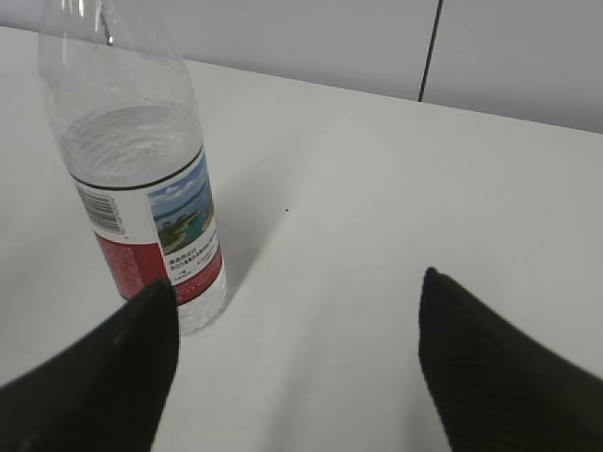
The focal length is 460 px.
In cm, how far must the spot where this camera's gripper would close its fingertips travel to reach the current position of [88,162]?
13.4

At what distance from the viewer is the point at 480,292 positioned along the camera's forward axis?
0.327 metres

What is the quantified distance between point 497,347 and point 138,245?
0.191m

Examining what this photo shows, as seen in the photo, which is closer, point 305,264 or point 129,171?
point 129,171

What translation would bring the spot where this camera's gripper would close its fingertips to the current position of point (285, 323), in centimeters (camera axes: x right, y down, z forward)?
(-1.1, 5.1, 18.7)

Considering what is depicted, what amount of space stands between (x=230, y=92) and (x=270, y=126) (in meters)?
0.091

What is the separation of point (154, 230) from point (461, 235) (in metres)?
0.243

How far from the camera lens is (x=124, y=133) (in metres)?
0.205

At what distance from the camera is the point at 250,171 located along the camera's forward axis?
1.416 feet

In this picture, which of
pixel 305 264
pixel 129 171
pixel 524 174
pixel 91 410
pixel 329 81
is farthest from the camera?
pixel 329 81

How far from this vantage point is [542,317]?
1.021ft

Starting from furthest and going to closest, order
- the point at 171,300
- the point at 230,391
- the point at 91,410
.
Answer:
1. the point at 230,391
2. the point at 171,300
3. the point at 91,410

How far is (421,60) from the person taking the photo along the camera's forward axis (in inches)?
20.56

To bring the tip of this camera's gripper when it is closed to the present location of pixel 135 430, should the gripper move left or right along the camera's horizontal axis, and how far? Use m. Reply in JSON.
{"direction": "left", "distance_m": 0.032}

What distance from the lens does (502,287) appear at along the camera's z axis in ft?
1.084

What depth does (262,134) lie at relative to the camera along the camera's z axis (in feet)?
1.571

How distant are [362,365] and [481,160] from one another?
0.829 feet

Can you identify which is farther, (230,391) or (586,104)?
(586,104)

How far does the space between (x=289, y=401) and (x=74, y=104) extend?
0.634 feet

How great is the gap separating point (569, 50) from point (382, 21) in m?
0.192

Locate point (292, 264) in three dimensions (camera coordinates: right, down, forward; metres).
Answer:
(-0.008, 0.041, 0.347)

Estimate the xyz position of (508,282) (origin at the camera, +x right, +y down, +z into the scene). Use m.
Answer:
(0.147, 0.052, 0.334)

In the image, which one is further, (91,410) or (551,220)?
(551,220)

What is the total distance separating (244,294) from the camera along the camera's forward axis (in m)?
0.326

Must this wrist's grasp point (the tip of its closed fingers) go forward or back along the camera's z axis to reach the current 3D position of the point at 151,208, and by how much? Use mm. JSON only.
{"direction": "forward", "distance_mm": 101}

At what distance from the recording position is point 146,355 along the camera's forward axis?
0.097 m

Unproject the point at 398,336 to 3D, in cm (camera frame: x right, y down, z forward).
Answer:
(6.1, 8.3, 30.1)
